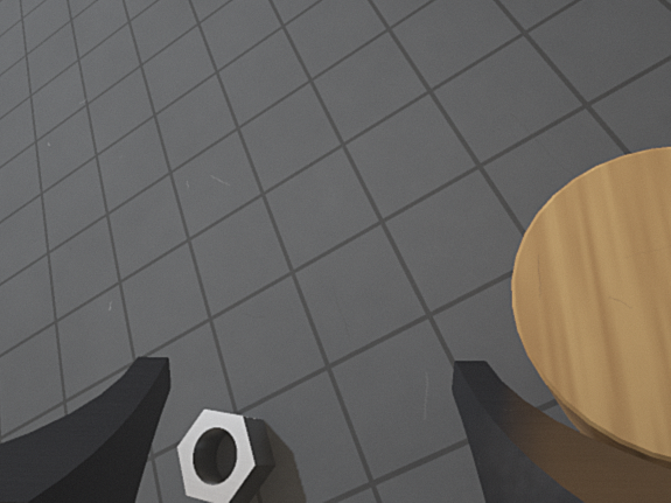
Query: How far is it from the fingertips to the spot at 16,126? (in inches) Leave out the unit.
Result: 11.2
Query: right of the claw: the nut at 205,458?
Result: No.
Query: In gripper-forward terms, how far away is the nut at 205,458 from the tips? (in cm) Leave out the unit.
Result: 6.4
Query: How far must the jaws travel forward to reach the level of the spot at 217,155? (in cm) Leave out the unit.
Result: 15.0
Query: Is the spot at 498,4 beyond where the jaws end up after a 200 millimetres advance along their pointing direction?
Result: No.
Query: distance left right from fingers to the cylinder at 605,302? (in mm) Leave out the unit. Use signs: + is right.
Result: 45
